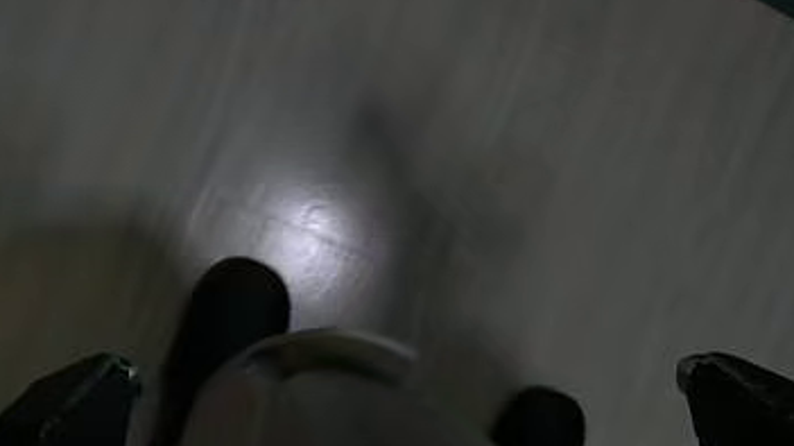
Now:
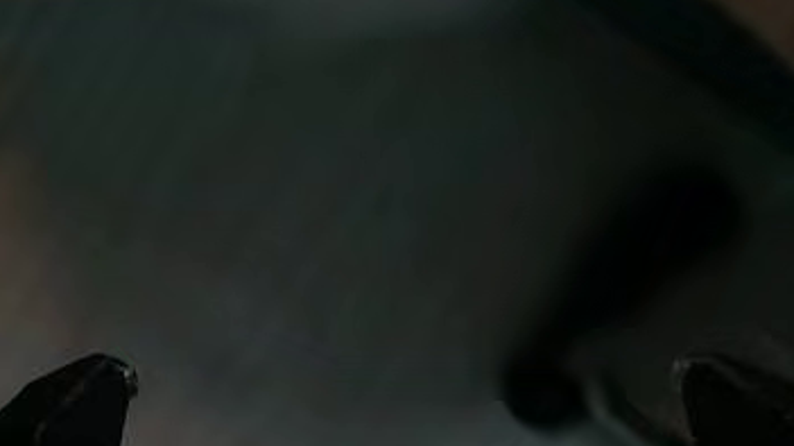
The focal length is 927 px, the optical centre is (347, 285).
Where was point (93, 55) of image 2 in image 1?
out of view
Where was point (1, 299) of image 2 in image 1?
out of view
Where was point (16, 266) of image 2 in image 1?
out of view
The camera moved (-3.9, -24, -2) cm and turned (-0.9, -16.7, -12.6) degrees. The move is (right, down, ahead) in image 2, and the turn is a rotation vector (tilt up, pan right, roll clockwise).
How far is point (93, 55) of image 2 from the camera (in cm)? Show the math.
Same point in image 1: out of view, so can't triangulate
Estimated depth ≈ 59.1 cm
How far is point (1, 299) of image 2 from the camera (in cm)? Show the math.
Same point in image 1: out of view, so can't triangulate
Estimated depth ≈ 62.0 cm
